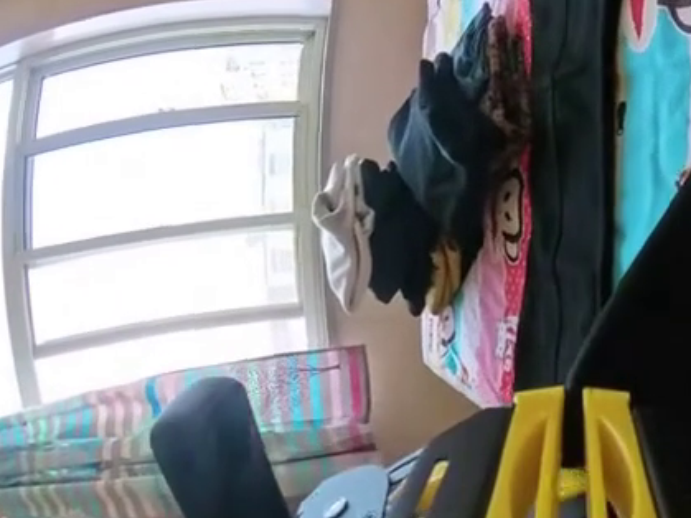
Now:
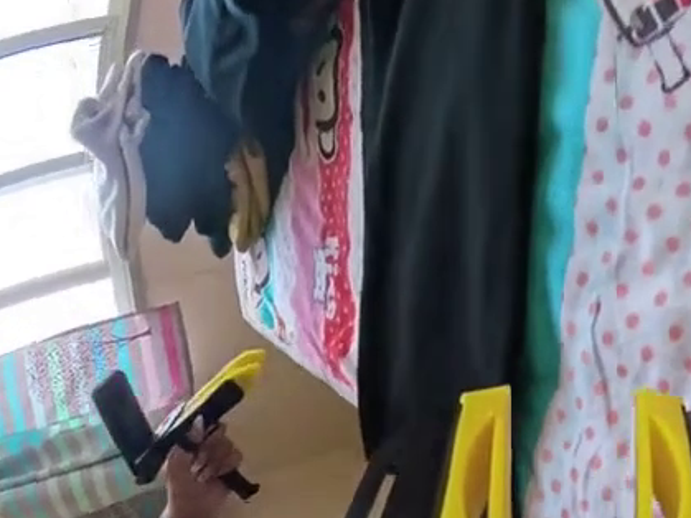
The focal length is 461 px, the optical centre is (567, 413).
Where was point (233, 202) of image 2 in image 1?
[432, 278]
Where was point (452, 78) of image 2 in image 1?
[602, 235]
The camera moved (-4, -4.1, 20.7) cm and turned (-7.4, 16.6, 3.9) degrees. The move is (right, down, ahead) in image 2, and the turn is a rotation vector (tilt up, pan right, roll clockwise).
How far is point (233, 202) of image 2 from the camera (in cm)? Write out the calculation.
Same point in image 1: (432, 278)
Lens distortion: too large to triangulate
Estimated depth ≈ 56.5 cm
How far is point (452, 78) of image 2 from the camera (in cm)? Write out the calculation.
Same point in image 1: (602, 235)
Lens distortion: too large to triangulate
Estimated depth ≈ 25.3 cm
